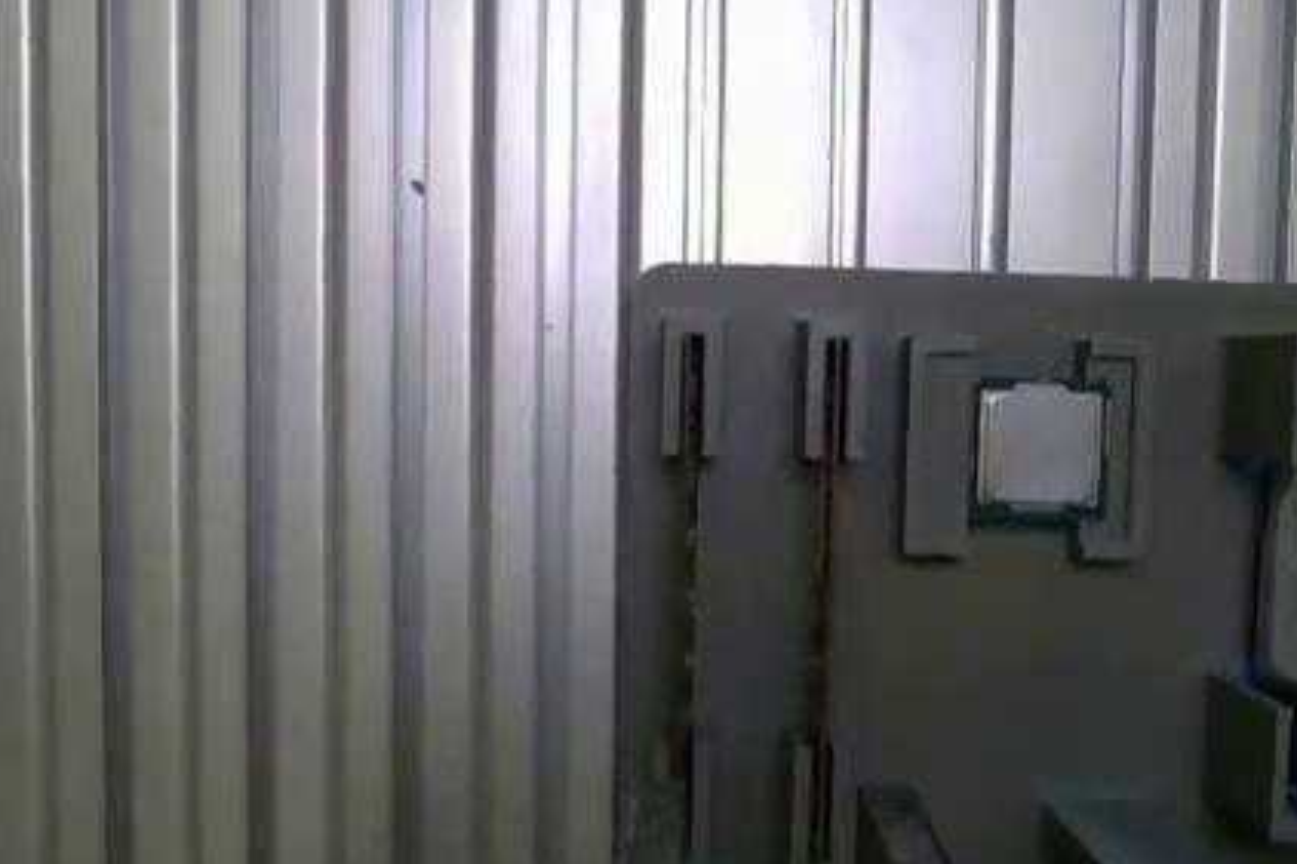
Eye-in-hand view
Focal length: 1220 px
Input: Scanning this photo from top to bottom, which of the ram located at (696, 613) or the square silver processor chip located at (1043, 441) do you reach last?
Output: the ram
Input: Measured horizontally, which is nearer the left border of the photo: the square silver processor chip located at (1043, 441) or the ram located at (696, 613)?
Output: the ram
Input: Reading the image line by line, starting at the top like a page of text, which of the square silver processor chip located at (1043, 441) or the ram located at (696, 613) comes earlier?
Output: the square silver processor chip
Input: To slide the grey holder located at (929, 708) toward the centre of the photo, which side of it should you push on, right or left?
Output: right
